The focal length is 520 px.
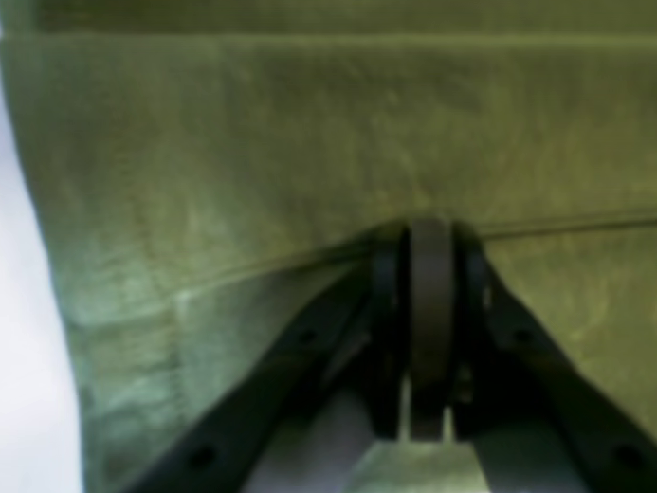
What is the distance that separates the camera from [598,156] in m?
0.121

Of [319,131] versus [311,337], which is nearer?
[311,337]

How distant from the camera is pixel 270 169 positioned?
4.58 inches

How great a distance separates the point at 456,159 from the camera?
0.119 metres

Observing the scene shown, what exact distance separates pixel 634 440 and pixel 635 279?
0.080 m

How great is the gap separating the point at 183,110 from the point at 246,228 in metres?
0.027

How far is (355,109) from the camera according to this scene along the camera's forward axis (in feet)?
0.382

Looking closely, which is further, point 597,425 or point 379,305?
point 379,305

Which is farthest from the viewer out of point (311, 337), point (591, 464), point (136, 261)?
point (136, 261)

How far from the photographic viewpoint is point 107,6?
126 mm

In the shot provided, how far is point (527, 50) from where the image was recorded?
11.7 centimetres

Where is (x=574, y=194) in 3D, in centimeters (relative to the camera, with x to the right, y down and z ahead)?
(6.1, -1.3, 12.1)

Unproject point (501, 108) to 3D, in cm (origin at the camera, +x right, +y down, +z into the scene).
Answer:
(4.1, -3.2, 11.8)

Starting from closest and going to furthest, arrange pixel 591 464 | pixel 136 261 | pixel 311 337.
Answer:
pixel 591 464
pixel 311 337
pixel 136 261

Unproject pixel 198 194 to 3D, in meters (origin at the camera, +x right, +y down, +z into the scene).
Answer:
(-0.026, -0.010, 0.115)

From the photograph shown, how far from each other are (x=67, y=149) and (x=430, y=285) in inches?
3.27

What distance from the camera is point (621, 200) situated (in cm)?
12.2

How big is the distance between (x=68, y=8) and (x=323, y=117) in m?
0.059

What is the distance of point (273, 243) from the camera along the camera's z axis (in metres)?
0.116

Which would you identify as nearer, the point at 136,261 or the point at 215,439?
the point at 215,439

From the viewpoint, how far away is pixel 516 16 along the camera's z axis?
0.123m
